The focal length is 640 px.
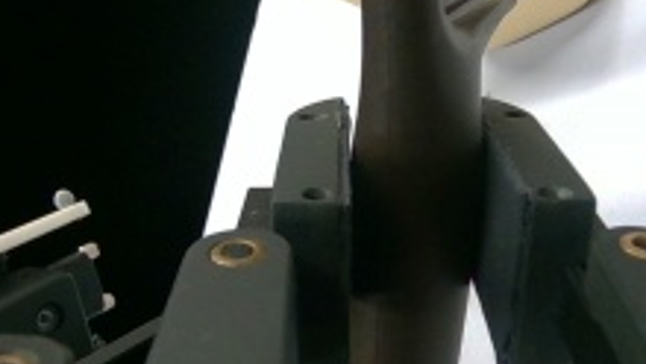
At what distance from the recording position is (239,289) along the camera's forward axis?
0.069 m

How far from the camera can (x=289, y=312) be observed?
6.7 centimetres

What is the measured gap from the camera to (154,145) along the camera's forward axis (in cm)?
127.0

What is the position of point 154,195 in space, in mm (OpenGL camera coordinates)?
(-327, -25, -1268)

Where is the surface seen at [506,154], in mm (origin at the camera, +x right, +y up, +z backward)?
(26, 4, -87)

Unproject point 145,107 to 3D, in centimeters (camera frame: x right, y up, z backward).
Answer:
(-34.4, 14.7, -126.3)

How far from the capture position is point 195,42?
4.316ft

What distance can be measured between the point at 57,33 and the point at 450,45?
1.234 metres

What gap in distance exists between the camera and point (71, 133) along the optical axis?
3.930ft

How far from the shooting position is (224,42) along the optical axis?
1.346 metres

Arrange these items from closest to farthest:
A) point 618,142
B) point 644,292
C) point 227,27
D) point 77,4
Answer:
point 644,292
point 618,142
point 77,4
point 227,27

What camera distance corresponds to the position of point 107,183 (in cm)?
122.7

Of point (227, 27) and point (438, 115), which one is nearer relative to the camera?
point (438, 115)

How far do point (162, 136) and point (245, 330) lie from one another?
1.258 meters

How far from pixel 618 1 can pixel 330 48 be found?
24.7 cm

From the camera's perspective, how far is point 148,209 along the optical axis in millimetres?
1263

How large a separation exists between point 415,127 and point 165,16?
128.4cm

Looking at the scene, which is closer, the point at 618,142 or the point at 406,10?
the point at 406,10

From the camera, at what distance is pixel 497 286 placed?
0.287 ft

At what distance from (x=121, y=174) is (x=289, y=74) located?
32.52 inches

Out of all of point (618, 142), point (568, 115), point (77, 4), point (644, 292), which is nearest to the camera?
point (644, 292)

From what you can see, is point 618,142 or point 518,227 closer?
point 518,227

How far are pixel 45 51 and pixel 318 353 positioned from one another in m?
1.226
